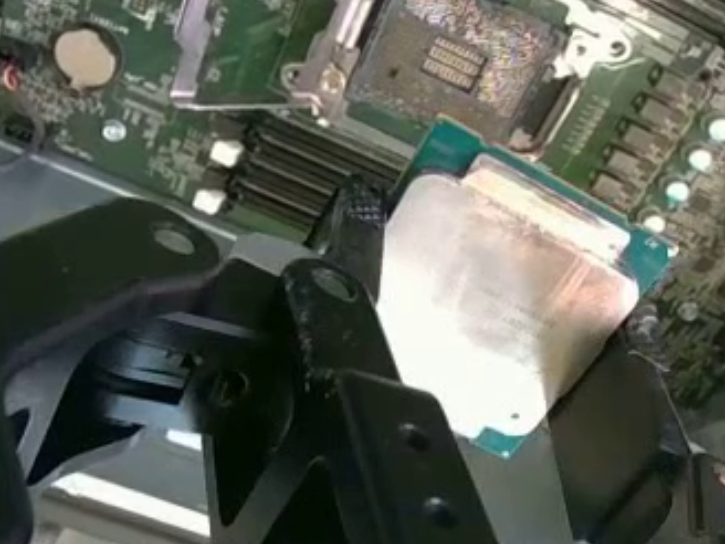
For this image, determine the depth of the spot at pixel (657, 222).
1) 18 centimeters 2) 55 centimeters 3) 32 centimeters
3)
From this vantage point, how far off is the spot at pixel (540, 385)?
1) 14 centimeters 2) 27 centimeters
1)
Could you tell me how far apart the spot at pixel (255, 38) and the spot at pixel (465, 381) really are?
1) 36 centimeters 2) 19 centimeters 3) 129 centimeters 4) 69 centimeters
2)
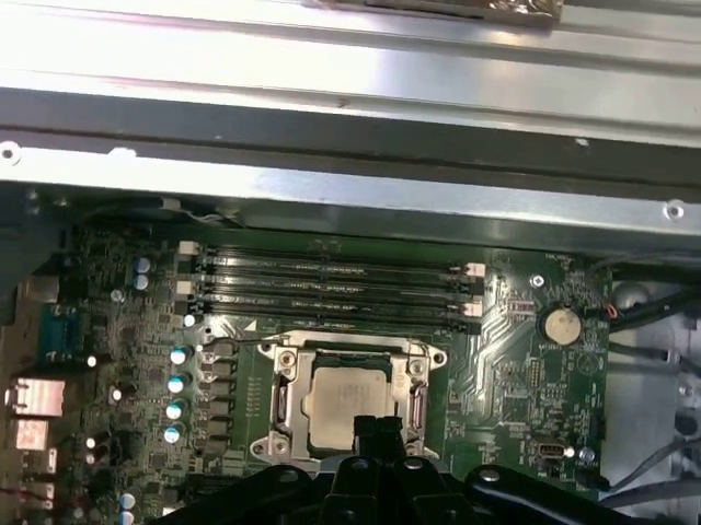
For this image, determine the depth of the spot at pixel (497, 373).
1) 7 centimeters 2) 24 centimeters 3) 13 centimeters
2)
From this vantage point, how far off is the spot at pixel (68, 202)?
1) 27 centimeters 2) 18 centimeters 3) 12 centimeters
2)
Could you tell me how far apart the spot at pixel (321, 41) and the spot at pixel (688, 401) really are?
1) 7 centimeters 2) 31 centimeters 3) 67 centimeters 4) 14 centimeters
2)
